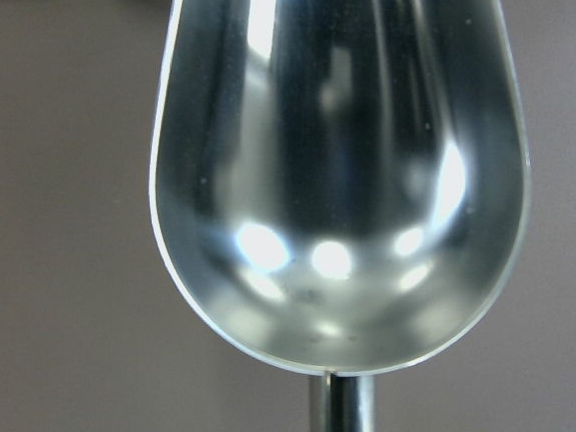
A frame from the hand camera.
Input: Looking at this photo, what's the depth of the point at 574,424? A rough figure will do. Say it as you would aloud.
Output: Thirty-seven centimetres.
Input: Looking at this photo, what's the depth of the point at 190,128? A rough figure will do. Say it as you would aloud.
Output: Eleven centimetres.
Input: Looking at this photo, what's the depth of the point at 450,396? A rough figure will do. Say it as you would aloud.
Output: Thirty-seven centimetres.
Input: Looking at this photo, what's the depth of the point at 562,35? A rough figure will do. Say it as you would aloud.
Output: Thirty-two centimetres.
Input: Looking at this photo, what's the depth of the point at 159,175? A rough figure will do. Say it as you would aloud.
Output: Ten centimetres.
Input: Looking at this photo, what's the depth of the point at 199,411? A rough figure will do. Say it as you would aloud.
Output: Thirty-seven centimetres.
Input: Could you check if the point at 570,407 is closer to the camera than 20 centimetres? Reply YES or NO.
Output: NO.
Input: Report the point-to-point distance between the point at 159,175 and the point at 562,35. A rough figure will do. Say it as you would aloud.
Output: Thirty-four centimetres.
